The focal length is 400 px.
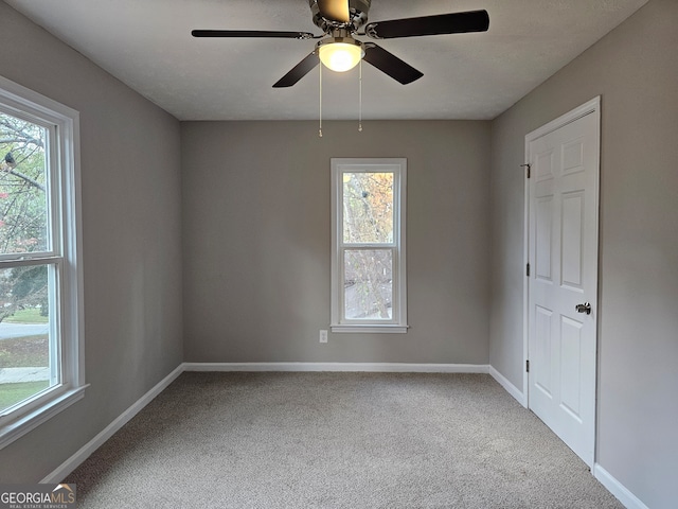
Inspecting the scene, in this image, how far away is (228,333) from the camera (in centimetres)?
396

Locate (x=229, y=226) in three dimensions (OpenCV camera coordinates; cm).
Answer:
(-107, -28, 391)

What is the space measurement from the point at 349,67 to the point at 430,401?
2604mm

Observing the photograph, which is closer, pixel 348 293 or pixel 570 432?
pixel 570 432

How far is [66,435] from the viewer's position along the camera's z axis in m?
2.25

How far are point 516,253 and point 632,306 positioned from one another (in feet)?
4.44

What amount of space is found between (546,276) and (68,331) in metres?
3.11

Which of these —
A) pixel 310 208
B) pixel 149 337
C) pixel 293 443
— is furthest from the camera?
pixel 310 208

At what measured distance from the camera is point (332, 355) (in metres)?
3.96

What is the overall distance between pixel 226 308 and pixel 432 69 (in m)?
2.79

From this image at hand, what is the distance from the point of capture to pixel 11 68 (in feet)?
6.16

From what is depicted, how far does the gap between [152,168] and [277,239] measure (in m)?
1.25

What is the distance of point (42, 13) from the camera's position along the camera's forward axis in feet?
6.32

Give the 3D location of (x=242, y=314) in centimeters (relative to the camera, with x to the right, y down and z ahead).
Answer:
(-96, 59, 395)

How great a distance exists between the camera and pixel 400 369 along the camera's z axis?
394cm

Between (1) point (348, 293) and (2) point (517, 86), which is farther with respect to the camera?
(1) point (348, 293)

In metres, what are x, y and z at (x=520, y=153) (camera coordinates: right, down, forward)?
(1.46, -0.82, 3.21)

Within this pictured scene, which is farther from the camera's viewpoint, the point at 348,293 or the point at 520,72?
the point at 348,293

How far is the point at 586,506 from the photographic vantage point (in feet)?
6.59

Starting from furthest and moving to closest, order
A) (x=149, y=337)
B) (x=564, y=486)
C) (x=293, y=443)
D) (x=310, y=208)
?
(x=310, y=208), (x=149, y=337), (x=293, y=443), (x=564, y=486)

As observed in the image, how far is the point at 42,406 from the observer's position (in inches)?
81.8

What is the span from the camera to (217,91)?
302cm

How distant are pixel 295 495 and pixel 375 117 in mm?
3084
